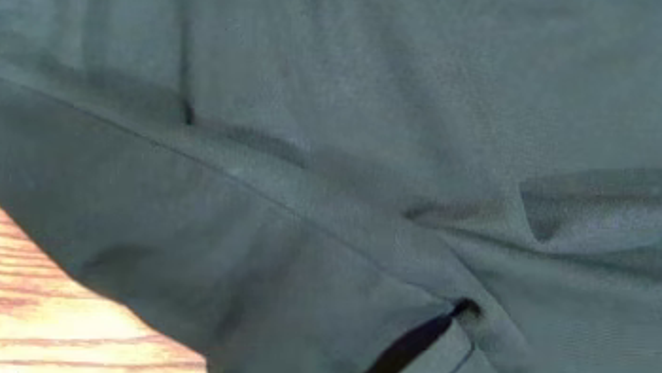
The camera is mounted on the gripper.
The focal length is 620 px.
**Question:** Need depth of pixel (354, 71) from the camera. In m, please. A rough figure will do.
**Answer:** 0.28

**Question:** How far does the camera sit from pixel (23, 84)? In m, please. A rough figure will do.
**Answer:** 0.26

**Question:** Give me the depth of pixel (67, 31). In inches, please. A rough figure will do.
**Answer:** 10

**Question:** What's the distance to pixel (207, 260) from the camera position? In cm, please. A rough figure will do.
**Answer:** 26

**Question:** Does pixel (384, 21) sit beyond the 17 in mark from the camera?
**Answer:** No

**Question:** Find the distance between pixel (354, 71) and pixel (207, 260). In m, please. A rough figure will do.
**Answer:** 0.11

